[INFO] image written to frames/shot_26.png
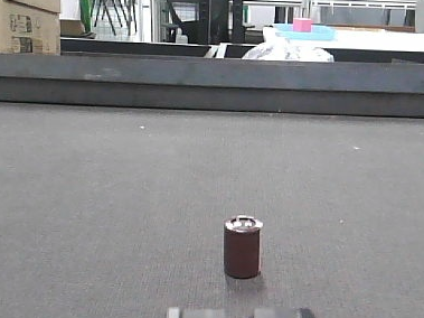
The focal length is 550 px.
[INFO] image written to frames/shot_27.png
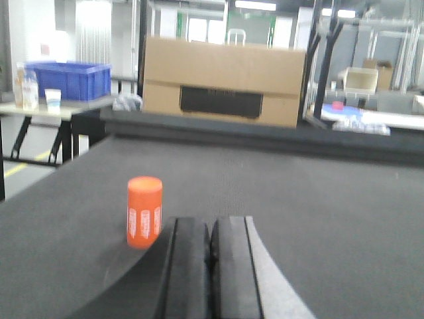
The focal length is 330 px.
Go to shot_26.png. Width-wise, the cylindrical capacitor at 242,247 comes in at 28mm.
